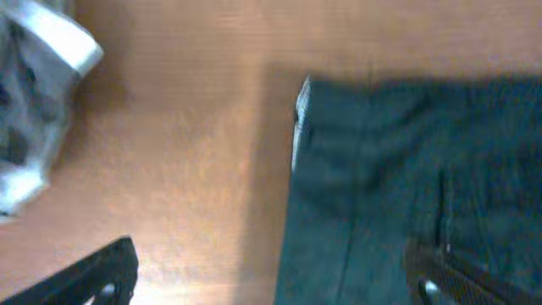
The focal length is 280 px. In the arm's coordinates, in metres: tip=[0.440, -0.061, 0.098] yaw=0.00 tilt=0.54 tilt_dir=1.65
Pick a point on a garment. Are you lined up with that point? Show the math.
Garment: pixel (406, 170)
Going straight down, the gripper lands at: (277, 209)
Error right in the picture ≈ 0.096 m
Error up in the picture ≈ 0.029 m
Picture right, in the arm's axes = (cos(yaw), sin(yaw)) = (cos(0.00), sin(0.00)) = (1.000, 0.000)
Picture up, in the arm's axes = (-sin(yaw), cos(yaw)) = (0.000, 1.000)
Move = error right × picture right + error up × picture up = 0.096 × (1.000, 0.000) + 0.029 × (0.000, 1.000) = (0.096, 0.029) m
Goal = tip + move = (0.440, -0.061) + (0.096, 0.029) = (0.536, -0.032) m
Distance to move = √(0.096² + 0.029²) = 0.100 m
Lined up (within 0.02 m)? 0.100 ≥ 0.02, so no
